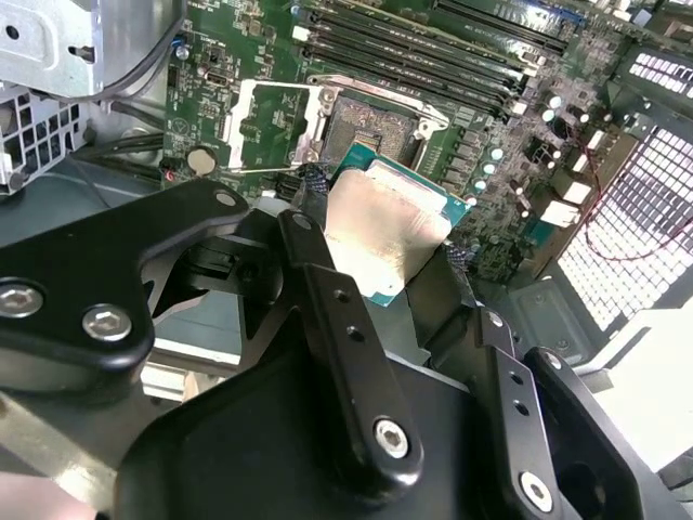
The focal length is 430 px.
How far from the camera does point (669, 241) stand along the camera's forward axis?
0.770 feet

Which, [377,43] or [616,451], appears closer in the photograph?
[616,451]

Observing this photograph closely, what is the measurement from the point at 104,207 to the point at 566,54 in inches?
13.17

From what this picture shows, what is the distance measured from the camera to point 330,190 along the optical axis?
139mm

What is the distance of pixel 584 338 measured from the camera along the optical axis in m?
0.27

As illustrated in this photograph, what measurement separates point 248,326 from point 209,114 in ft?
0.77

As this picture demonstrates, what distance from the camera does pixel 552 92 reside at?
0.29m

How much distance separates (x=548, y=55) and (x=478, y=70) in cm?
4.5

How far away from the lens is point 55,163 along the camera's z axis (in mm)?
296

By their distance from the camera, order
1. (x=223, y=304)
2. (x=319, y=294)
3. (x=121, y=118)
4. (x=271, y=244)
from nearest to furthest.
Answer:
(x=319, y=294)
(x=271, y=244)
(x=223, y=304)
(x=121, y=118)

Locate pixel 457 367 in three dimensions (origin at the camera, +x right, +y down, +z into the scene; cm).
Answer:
(2.8, 2.7, 10.7)

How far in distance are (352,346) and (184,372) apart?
0.19 metres

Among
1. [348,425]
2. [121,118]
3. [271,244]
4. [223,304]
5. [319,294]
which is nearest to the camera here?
[348,425]

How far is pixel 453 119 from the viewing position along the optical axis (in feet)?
0.98

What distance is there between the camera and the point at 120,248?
7.7 cm

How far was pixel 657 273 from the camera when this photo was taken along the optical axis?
0.779 ft

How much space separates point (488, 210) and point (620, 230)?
0.10 m

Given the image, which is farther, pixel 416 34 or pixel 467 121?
pixel 467 121

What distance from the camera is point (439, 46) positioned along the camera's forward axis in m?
0.27

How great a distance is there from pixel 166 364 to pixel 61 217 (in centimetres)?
14.1

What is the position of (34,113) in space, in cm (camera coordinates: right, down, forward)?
(-19.0, -8.9, 26.0)

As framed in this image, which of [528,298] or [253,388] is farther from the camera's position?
[528,298]

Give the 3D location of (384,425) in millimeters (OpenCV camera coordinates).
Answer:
(6, 25, 64)
